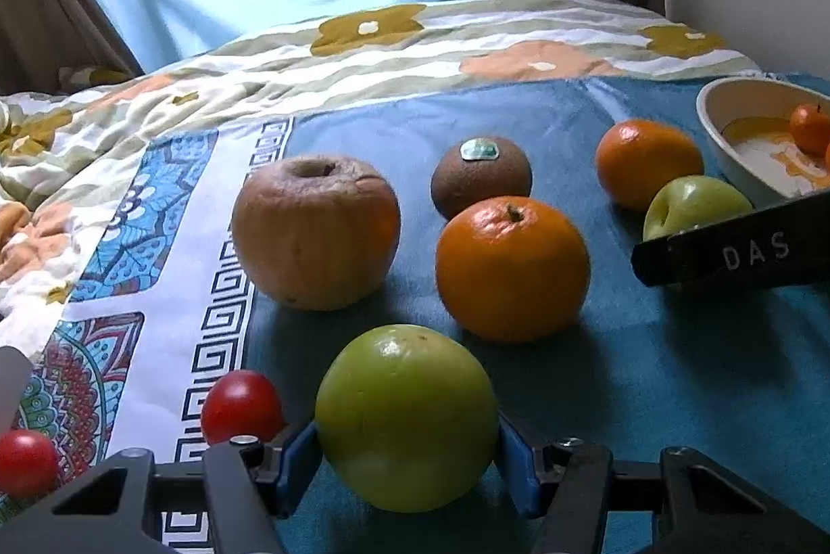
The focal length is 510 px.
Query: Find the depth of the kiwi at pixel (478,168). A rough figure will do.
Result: Approximately 24 cm.
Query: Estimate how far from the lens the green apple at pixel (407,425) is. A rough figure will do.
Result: It's roughly 12 cm from the lens.
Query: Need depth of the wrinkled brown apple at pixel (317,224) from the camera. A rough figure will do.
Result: About 19 cm.
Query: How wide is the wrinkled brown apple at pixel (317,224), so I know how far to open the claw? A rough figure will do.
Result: Around 7 cm, I'd say.
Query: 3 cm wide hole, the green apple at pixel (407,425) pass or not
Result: nope
